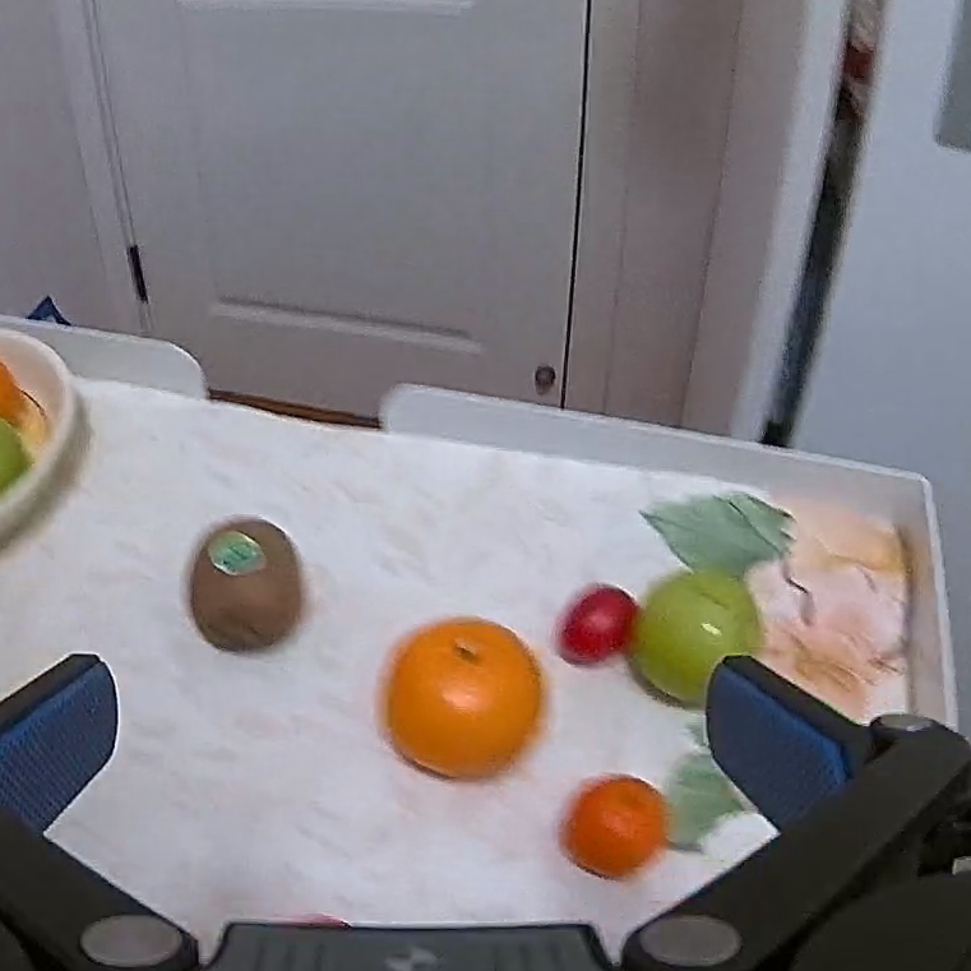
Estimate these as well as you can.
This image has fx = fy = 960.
Seen in the photo, is the small red fruit at 596,625 positioned left or right of the white plate at 36,366?
right
is the kiwi more than 3 centimetres across
yes
From the camera's view, to reach the small red fruit at 596,625, which way must the kiwi travel horizontally?
right
which direction does the green fruit at 696,620 need to be dragged to reach the white plate at 36,366, right or left?
left
To be at the green fruit at 696,620, must the white plate at 36,366 go farther from the camera or closer to it?
closer
To reach the white plate at 36,366 in this image, which way should the small red fruit at 596,625 go vertically?
up
